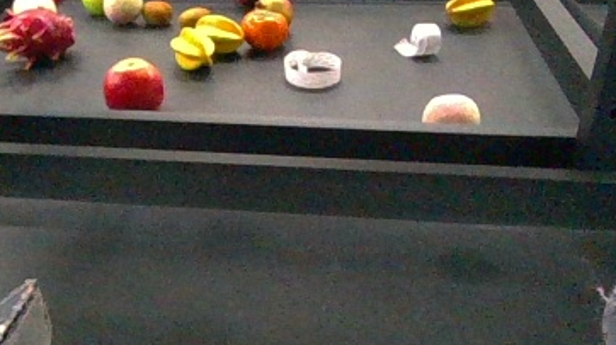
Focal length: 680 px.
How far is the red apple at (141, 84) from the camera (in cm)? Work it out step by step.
Real size ≈ 9.3 cm
Endpoints: (104, 84), (162, 84)
Apparent size = 162 − 104 = 58 px
Depth = focal length × real size ÷ apparent size = 680 × 9.3 ÷ 58 = 109.0 cm
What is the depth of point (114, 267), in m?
0.764
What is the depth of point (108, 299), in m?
0.721
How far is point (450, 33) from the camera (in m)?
1.383
